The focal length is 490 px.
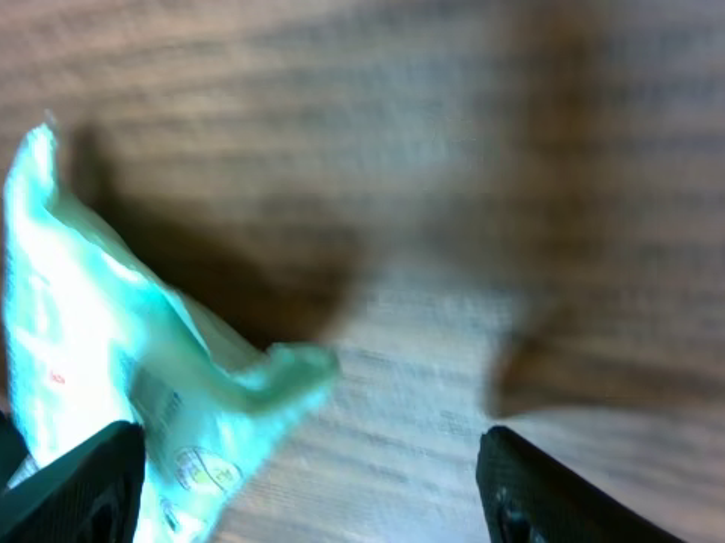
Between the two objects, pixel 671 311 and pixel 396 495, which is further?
pixel 396 495

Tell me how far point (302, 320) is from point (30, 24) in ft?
0.28

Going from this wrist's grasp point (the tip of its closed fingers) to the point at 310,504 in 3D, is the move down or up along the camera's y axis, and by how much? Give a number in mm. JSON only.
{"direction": "down", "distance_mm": 28}

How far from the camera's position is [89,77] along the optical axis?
9.6 centimetres

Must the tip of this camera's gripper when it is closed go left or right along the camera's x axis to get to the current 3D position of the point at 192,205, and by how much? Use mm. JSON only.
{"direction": "left", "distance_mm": 27}

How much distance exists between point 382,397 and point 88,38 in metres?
0.10

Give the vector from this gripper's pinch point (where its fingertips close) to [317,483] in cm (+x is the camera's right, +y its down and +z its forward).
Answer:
(-0.2, 2.1, 3.2)

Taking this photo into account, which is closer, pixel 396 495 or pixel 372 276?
pixel 372 276

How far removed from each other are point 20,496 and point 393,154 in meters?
0.08

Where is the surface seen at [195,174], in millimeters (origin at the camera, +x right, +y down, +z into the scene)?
(-35, -20, 99)

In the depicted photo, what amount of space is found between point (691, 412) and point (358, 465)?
6.9cm

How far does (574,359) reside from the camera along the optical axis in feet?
0.32

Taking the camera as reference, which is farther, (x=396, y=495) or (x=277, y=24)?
(x=396, y=495)

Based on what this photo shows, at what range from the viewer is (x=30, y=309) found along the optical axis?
9.6 centimetres

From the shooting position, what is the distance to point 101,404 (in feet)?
0.32

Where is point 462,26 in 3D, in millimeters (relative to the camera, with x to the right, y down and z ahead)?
(16, -38, 78)

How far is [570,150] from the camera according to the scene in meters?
0.08

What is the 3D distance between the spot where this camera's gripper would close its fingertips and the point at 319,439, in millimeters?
27

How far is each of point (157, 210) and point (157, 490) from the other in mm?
61

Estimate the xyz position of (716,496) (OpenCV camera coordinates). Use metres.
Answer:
(0.068, 0.043, 0.100)

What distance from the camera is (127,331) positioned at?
0.291ft

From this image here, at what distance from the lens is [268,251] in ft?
0.34

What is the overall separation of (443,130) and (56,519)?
0.08 meters

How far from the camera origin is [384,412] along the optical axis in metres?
0.11

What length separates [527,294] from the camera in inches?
3.66
